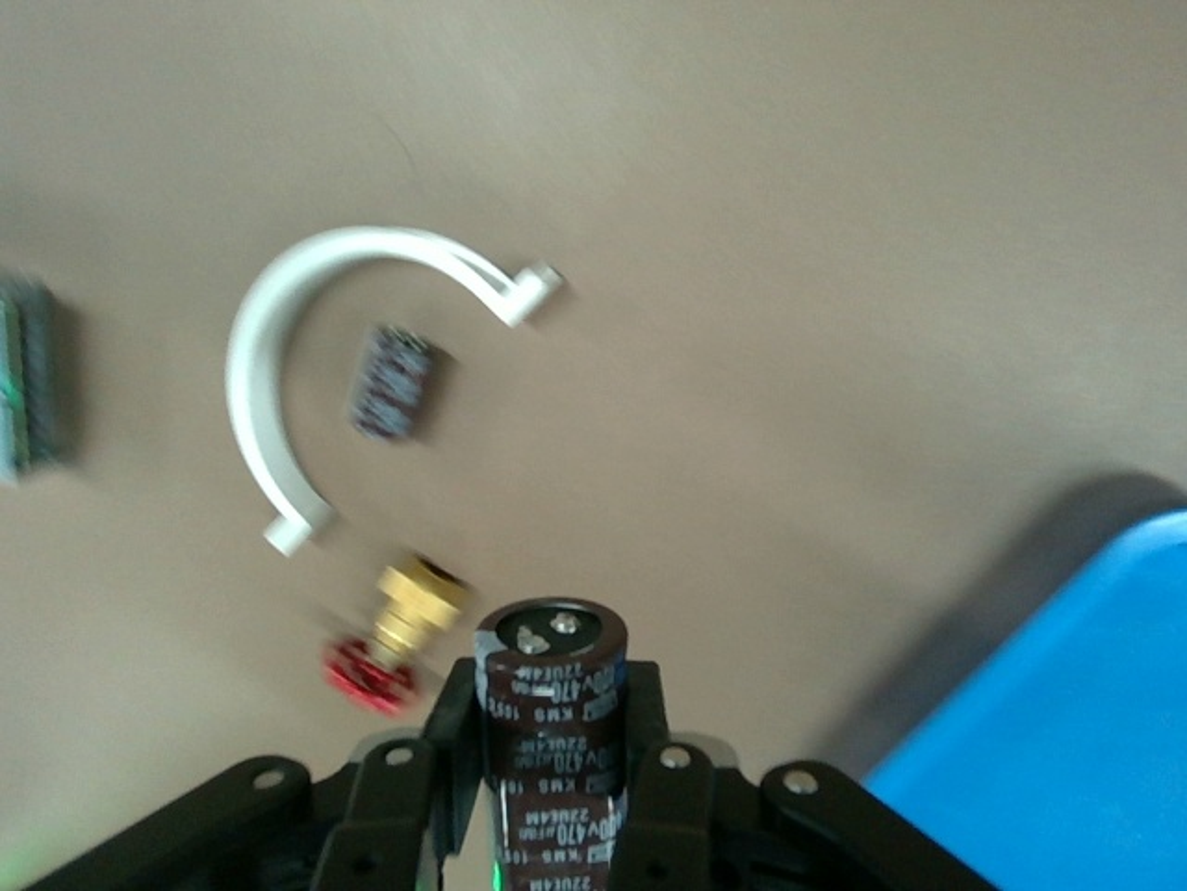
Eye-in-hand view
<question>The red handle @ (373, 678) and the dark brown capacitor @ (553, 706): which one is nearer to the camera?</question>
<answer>It looks like the dark brown capacitor is nearer.</answer>
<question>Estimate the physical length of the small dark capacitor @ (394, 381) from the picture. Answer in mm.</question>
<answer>Around 50 millimetres, longest side.</answer>
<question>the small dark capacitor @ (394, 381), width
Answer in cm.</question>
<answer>Approximately 3.0 centimetres.</answer>
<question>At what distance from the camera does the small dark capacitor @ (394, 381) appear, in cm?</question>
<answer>I'd estimate 32.8 centimetres.</answer>
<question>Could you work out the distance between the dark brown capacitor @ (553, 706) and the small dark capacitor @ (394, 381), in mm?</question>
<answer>I'd say 227 millimetres.</answer>
